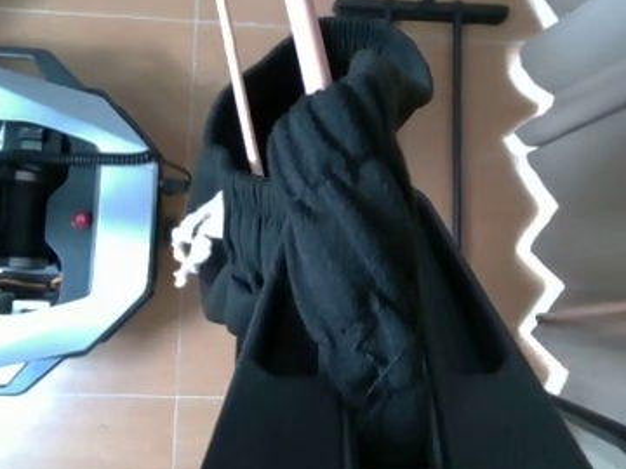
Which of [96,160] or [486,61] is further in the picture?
[486,61]

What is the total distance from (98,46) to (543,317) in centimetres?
113.5

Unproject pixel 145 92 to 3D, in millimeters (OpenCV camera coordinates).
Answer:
(-370, -313, 1233)

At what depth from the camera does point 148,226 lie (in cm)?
97.9

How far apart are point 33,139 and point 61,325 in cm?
32.7

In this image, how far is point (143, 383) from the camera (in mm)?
1186

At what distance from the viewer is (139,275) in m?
0.975

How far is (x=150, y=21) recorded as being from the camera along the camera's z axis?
4.058 ft

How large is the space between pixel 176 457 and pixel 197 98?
77.4cm

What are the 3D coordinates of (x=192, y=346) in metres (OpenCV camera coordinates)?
(-0.256, 0.237, 1.194)

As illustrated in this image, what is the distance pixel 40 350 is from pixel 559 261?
1014 millimetres

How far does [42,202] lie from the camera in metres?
0.986

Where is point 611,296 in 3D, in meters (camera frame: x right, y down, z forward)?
(0.524, 0.108, 0.980)

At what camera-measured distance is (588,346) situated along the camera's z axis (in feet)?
3.531

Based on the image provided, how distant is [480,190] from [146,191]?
698 mm

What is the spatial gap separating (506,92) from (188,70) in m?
0.706

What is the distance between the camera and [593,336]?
1.053 m

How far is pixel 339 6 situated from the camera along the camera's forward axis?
1.207 meters

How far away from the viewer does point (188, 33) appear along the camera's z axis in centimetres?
124.2
